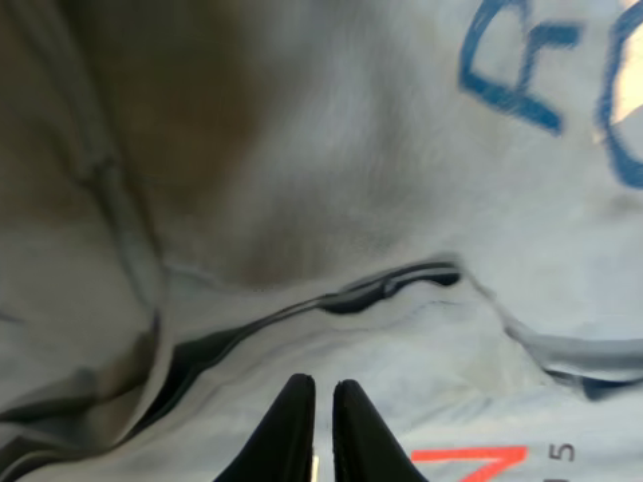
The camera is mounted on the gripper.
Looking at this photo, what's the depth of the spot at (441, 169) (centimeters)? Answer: Around 12.6 cm.
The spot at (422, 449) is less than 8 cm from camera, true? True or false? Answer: false
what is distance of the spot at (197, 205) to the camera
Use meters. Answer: Estimated at 0.120 m.
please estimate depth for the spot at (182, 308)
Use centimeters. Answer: It's roughly 13.3 cm from the lens.
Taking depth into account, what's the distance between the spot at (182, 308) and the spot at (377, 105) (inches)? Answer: approx 3.2 in
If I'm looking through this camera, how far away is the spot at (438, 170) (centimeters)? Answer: It's about 12.6 cm away.
